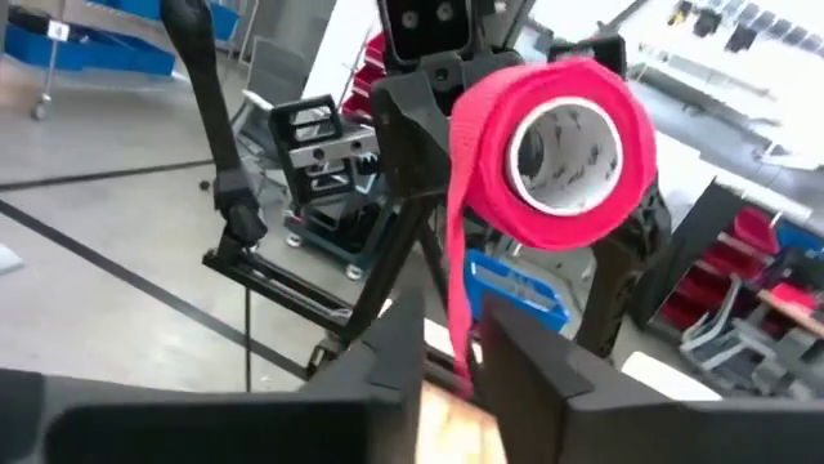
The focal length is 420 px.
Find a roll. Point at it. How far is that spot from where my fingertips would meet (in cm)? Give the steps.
Where the fingertips would meet: pixel (454, 305), depth ≈ 10.9 cm
Roll: pixel (561, 103), depth ≈ 10.0 cm
Forward = object depth - fingertip depth = 10.0 - 10.9 = -0.9 cm
Right of the fingertips ≈ 2.5 cm
Down from the fingertips ≈ -5.0 cm
Total distance = sqrt(forward^2 + right^2 + down^2) = sqrt((-0.9)^2 + 2.5^2 + (-5.0)^2) = 5.7 cm
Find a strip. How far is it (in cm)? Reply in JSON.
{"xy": [27, 221], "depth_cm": 185.6}
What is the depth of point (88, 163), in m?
2.501
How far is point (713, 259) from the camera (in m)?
3.800
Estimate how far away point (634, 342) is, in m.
3.668
